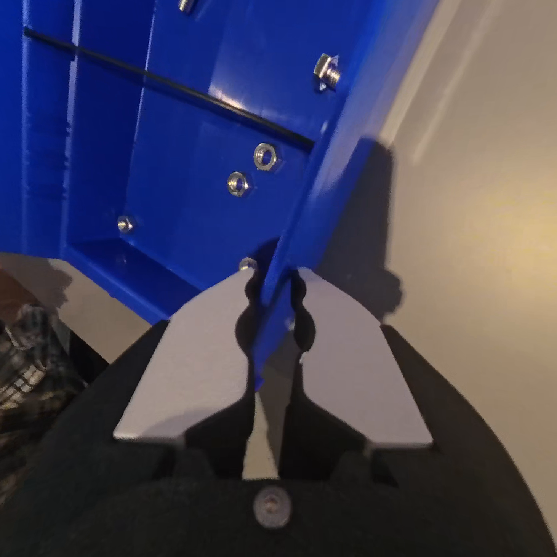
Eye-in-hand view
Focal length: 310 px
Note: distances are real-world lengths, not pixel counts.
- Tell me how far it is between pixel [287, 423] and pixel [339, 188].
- Somewhere around 0.190 m.
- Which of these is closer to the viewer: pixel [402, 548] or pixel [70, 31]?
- Pixel [402, 548] is nearer.
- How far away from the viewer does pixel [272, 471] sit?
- That's 0.264 m.
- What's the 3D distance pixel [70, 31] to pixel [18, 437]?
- It's about 0.447 m.
